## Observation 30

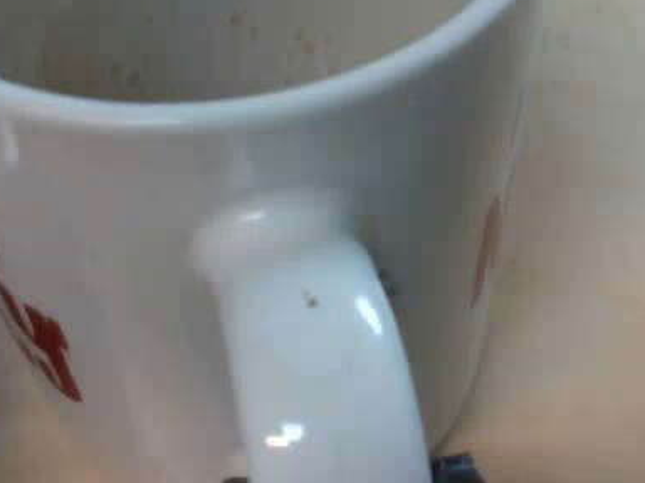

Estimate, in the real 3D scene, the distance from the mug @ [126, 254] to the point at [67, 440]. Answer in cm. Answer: Close to 8.8 cm.
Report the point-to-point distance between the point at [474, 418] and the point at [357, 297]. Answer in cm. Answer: Estimated: 9.4 cm.
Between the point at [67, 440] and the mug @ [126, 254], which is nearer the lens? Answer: The mug @ [126, 254], I think.
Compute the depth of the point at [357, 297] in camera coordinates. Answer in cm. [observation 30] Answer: I'd estimate 9.7 cm.
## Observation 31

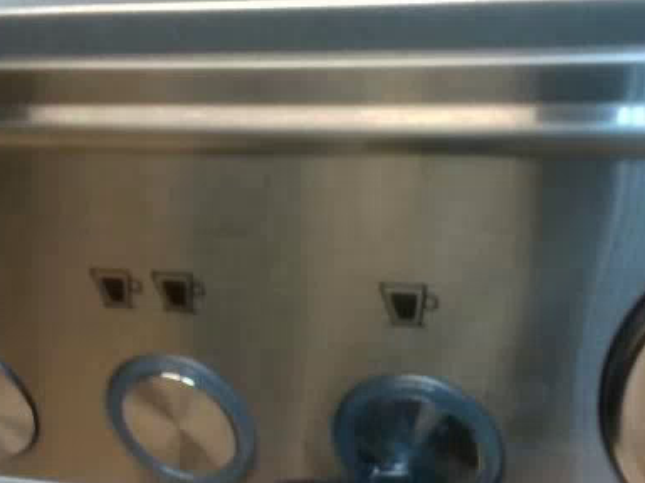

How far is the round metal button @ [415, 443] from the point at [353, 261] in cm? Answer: roughly 2.4 cm
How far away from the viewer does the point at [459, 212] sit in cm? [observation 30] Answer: Around 13.3 cm.
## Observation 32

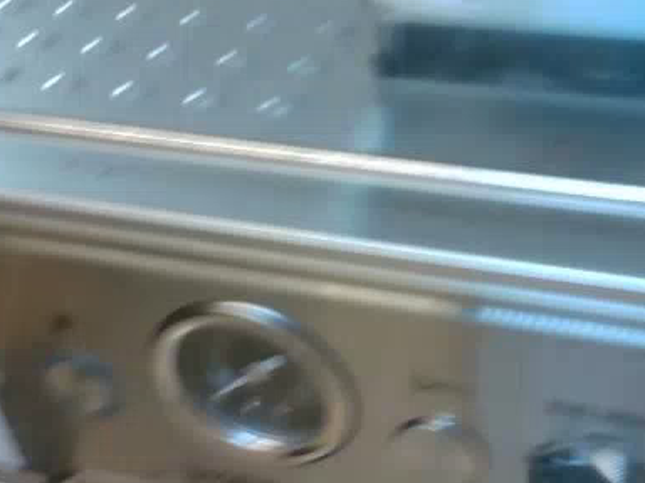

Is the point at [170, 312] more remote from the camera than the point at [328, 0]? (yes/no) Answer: no
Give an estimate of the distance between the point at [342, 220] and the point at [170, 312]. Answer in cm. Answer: My estimate is 4.5 cm.
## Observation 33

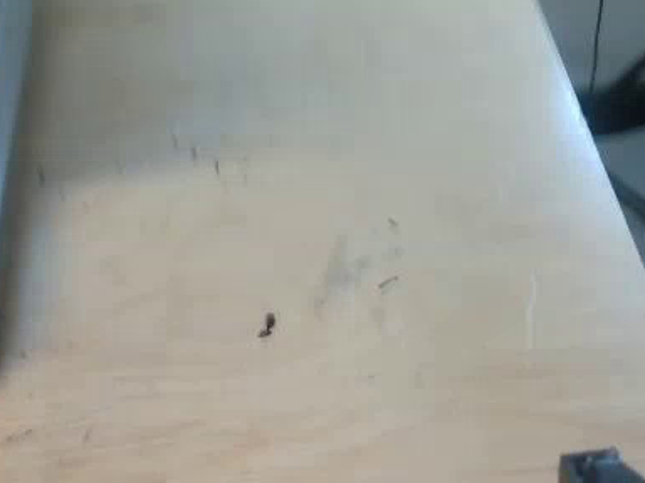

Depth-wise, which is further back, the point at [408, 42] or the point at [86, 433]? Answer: That would be the point at [408, 42].
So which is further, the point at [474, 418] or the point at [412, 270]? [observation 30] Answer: The point at [474, 418].
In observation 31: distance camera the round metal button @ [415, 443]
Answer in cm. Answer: Its depth is about 11.6 cm.
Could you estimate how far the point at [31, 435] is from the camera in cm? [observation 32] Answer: 25.7 cm or so.
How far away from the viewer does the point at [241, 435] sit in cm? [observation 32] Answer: Somewhere near 23.1 cm.
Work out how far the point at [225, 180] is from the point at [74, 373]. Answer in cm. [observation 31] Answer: The distance is about 3.7 cm.
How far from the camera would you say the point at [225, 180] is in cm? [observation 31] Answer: 10.8 cm or so.
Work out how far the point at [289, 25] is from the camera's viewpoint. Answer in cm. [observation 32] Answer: About 26.0 cm.
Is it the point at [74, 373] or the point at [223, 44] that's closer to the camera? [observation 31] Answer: It's the point at [223, 44].
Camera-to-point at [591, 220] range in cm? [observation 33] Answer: That's 46.0 cm.
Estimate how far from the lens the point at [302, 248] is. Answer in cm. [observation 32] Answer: That's 19.3 cm.
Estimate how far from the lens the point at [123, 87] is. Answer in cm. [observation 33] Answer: That's 57.2 cm.
